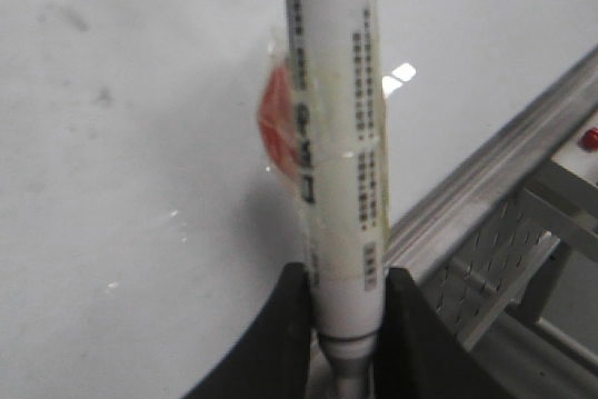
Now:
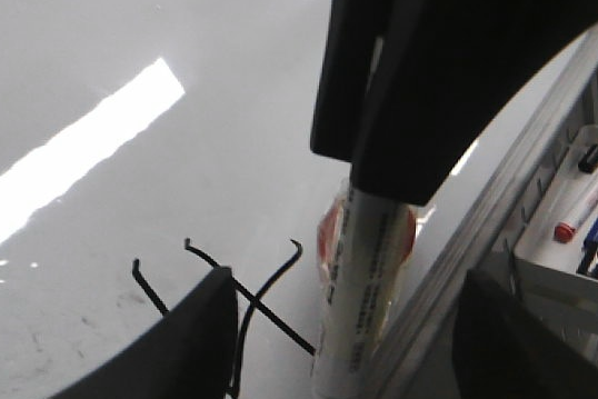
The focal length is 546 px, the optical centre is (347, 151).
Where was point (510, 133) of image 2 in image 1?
out of view
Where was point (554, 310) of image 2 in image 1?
[545, 215]
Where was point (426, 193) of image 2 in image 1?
moved
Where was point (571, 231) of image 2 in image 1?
out of view
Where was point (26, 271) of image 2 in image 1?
out of view
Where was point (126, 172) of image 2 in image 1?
out of view
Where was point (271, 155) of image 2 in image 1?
out of view
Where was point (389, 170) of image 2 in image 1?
moved
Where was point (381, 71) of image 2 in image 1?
moved
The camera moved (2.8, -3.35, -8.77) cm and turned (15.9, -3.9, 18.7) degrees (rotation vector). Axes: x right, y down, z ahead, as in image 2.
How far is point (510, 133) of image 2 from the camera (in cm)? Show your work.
In image 1: out of view, so can't triangulate
Estimated depth: about 34.2 cm
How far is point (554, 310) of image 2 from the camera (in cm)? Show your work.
In image 1: (545, 215)
Lens distortion: small
Without the rotation = (545, 215) rotated by (-15.9, 3.9, -18.7) degrees = (638, 297)
Parallax in x = 638 - 554 = 84 px
Pixels from centre = 638 - 347 = 291 px
Depth = (focal length * move right - pixels from centre * move ahead) / parallax = (546 * 2.8 - 291 * (-8.77)) / 84 = (1528.8 - (-2552.07)) / 84 = 4080.87 / 84 = 48.6 cm
